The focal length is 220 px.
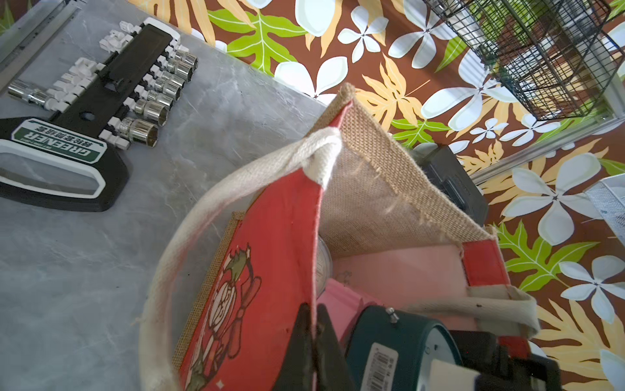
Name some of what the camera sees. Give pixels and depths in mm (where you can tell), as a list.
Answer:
- rope handle [236, 175]
- canvas bag [371, 189]: 188 mm

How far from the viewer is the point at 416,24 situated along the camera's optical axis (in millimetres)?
433

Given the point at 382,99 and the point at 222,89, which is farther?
the point at 382,99

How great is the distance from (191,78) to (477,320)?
49.8 cm

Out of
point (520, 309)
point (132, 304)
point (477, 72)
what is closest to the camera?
point (520, 309)

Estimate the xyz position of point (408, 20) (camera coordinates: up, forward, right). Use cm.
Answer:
(31.7, 42.7, 19.0)

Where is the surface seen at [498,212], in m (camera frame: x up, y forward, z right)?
(-0.065, 0.796, 0.682)

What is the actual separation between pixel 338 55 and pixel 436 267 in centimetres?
44.8

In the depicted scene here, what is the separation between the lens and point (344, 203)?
0.211 m

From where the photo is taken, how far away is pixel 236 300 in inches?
5.22

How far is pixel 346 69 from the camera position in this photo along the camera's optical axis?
512mm

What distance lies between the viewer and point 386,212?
0.680 ft

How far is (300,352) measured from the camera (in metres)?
0.068

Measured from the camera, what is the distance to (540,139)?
0.706 metres

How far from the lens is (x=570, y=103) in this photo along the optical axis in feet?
1.549

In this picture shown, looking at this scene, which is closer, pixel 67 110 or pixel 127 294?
pixel 127 294

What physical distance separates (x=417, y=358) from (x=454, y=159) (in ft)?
2.316

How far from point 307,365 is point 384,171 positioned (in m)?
0.137
